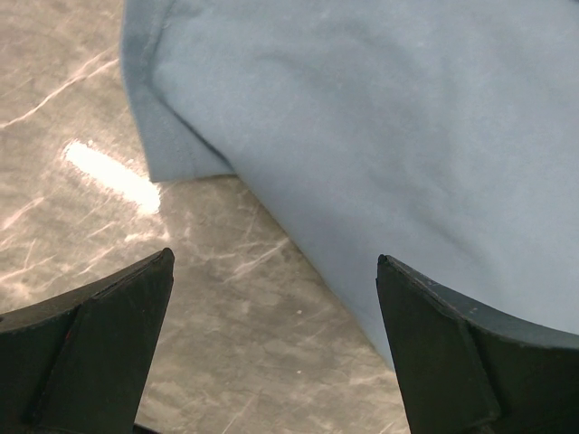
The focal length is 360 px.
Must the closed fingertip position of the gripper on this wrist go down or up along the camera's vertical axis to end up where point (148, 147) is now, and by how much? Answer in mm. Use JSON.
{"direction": "up", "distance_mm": 54}

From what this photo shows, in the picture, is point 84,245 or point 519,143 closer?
point 84,245

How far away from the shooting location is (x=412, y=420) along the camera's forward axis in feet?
0.35

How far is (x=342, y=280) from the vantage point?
22.4cm

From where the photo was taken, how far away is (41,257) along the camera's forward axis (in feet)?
0.63

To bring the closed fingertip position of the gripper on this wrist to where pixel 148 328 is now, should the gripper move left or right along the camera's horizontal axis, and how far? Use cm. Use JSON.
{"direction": "left", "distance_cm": 4.3}

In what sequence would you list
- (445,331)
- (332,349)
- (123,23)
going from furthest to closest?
(332,349), (123,23), (445,331)

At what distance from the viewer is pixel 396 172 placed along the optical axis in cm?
21.3

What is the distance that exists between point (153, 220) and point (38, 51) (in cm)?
9.7

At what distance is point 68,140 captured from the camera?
0.18 m

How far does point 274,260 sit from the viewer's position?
21.4 cm

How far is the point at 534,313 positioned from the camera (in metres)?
0.26

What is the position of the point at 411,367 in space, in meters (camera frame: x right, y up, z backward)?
(0.038, -0.045, -0.107)

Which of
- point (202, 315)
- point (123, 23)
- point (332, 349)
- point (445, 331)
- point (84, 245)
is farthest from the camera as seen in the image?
point (332, 349)

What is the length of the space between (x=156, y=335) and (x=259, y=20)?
0.16 meters

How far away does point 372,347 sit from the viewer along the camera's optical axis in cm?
24.0

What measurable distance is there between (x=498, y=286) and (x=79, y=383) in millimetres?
255

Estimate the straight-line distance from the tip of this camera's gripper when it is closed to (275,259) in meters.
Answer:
0.06

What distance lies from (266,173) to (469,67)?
0.444 feet

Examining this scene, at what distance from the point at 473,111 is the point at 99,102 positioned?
0.692 ft

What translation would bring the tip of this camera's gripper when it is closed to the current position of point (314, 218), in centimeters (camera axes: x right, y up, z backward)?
(2.1, 1.8, -6.2)

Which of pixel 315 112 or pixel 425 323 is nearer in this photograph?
pixel 425 323

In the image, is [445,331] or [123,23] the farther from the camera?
[123,23]

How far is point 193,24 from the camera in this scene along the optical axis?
17.6 centimetres

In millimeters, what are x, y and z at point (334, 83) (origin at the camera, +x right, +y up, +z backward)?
(25, 75, -195)

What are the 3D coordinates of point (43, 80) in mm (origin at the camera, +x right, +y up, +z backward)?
(-120, 69, -172)

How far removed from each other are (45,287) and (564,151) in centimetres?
32.9
